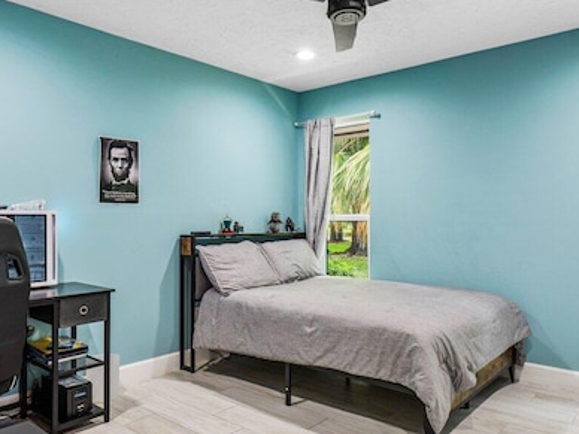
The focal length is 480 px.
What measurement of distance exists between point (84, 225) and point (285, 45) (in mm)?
2044

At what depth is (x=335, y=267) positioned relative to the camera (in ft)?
16.2

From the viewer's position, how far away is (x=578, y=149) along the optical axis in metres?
3.40

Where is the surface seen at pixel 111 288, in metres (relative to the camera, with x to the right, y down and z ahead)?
(-1.20, 0.49, 3.23)

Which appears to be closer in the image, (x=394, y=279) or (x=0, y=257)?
(x=0, y=257)

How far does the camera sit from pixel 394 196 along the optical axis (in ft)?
14.3

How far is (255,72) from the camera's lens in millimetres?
4506

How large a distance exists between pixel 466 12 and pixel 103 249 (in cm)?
302

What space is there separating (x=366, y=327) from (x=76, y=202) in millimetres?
2169

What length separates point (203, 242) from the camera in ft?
13.3

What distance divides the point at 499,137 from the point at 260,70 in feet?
7.17

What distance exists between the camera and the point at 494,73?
380 centimetres

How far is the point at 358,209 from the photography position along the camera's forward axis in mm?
4747

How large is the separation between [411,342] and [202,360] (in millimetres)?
2168

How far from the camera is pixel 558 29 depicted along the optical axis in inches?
135

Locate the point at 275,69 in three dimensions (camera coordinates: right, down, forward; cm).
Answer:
(-13, -136, 440)

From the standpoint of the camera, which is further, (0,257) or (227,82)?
(227,82)

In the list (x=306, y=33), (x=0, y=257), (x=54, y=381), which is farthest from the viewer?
(x=306, y=33)

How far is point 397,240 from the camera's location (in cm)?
432

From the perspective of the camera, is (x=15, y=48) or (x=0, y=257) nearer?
(x=0, y=257)

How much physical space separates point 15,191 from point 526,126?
366 cm

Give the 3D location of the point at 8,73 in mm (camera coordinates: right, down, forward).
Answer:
(-1772, -902, 3068)

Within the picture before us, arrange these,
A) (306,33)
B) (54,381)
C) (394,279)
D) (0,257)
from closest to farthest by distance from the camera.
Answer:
(0,257), (54,381), (306,33), (394,279)
